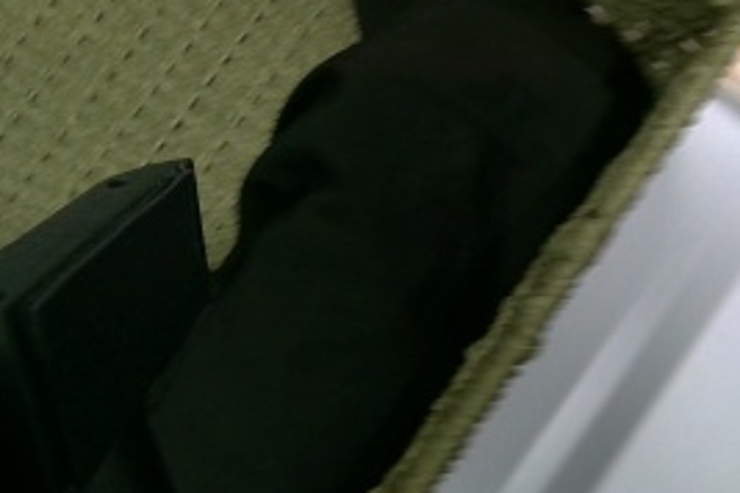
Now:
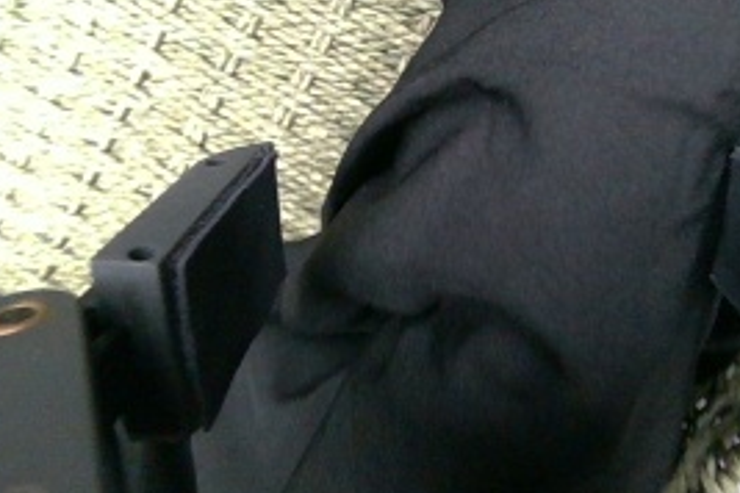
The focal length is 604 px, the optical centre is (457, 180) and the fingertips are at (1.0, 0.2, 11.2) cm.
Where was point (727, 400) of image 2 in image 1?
[505, 318]
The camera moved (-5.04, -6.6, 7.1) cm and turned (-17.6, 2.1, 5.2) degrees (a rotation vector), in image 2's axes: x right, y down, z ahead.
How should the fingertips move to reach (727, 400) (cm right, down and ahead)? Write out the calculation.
Match in image 1: (505, 318)
Lens distortion: small
Corrected for the turn = (505, 318) rotated by (17.6, -2.1, -5.2) degrees = (486, 126)
Parallax in y = 126 - 400 = -274 px
Pixels from centre = 126 - 180 = -54 px
Depth = (focal length * move down - pixels from centre * move ahead) / parallax = (604 * (-6.6) - (-54) * 7.1) / (-274) = (-3986.4 - (-383.4)) / (-274) = -3603 / (-274) = 13.1 cm
Right of the camera = (x - centre x) * depth / focal length = (727 - 457) * 13.1 / 604 = 5.9 cm
Down from the camera = (y - centre y) * depth / focal length = (400 - 180) * 13.1 / 604 = 4.8 cm
From the fingertips = (right, down, depth) - fingertips = (5.9, 4.8, 13.1) - (1.0, 0.2, 11.2) = (4.9, 4.6, 1.9) cm
Would closing now pinch that exact spot? no
